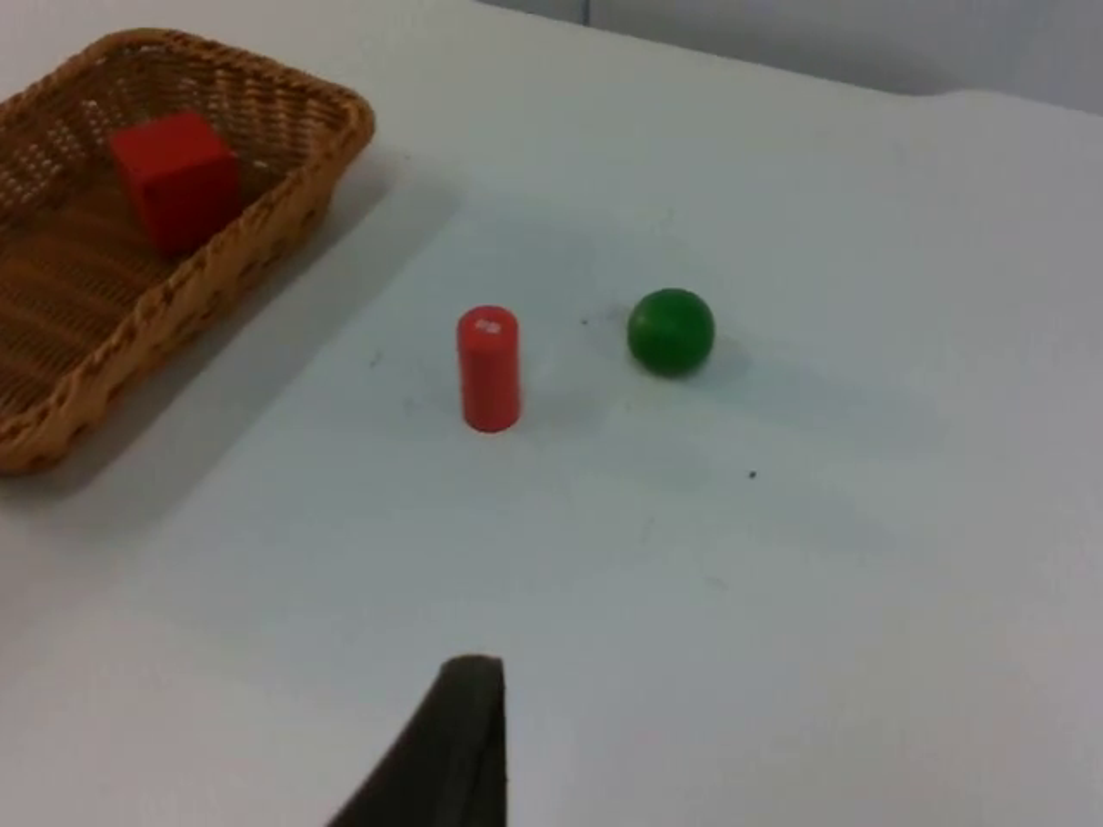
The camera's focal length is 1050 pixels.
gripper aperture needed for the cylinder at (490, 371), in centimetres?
Roughly 2.8 cm.
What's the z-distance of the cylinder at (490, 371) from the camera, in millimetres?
Roughly 478 mm.
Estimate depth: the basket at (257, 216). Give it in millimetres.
Roughly 529 mm.
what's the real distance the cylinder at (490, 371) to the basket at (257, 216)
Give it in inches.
Roughly 6.0 in.
